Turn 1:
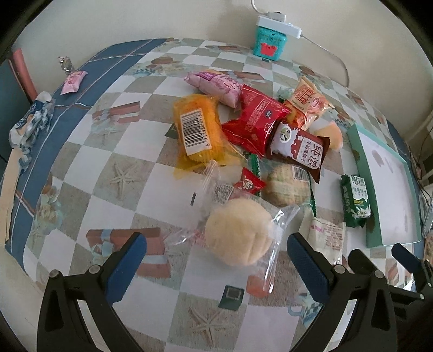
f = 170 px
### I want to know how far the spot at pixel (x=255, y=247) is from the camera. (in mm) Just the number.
119

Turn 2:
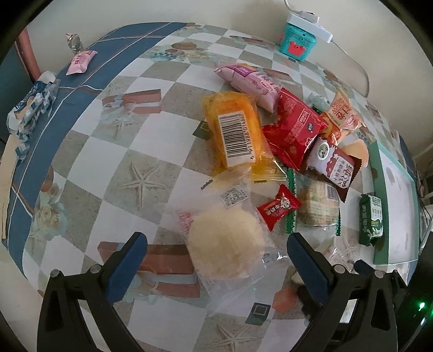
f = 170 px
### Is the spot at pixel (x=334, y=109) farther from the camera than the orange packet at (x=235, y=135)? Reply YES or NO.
YES.

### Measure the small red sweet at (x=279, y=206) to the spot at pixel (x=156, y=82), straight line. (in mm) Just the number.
233

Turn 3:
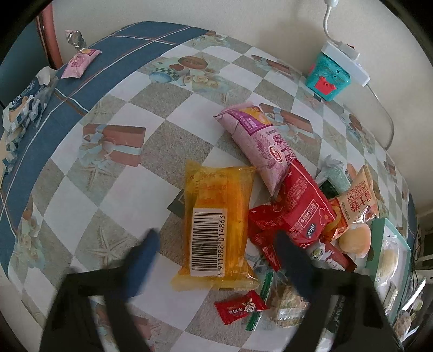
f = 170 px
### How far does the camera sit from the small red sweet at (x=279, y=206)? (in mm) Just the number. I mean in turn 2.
147

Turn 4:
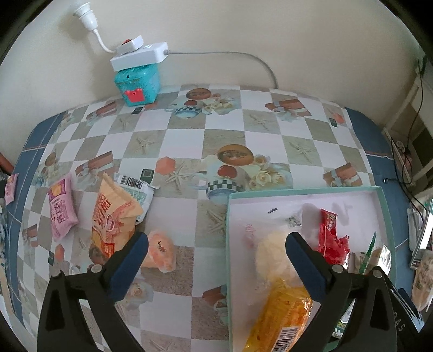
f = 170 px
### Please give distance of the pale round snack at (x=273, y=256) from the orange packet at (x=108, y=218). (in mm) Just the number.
165

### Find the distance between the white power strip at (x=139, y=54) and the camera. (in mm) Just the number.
201

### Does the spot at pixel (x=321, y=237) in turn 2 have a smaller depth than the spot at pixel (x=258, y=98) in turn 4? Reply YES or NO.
YES.

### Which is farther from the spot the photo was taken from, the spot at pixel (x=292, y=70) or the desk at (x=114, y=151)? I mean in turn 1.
spot at pixel (x=292, y=70)

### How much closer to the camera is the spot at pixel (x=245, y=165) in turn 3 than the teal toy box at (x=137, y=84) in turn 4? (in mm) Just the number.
70

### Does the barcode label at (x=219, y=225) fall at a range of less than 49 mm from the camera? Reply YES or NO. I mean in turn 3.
NO.

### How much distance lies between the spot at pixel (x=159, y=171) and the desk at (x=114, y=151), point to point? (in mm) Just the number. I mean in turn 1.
75

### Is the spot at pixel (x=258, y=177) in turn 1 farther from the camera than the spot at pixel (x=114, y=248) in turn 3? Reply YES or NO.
YES.

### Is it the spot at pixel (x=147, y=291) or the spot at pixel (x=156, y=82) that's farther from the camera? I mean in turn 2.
spot at pixel (x=156, y=82)

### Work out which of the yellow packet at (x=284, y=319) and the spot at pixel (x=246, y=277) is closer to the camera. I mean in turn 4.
yellow packet at (x=284, y=319)

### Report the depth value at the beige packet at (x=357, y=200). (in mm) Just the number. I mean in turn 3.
128

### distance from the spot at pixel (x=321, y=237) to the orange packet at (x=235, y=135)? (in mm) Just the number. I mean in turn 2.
149

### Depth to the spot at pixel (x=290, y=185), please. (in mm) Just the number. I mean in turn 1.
164

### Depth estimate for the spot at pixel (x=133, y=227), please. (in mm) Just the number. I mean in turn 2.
137

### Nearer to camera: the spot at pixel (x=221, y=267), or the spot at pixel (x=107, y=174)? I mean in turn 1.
spot at pixel (x=221, y=267)

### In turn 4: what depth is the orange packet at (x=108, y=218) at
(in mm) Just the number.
138

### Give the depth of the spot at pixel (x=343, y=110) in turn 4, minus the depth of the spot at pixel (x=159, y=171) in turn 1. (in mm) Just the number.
119

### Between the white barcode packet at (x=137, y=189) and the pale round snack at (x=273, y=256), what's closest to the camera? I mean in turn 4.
pale round snack

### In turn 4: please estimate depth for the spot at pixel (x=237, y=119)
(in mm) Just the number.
279

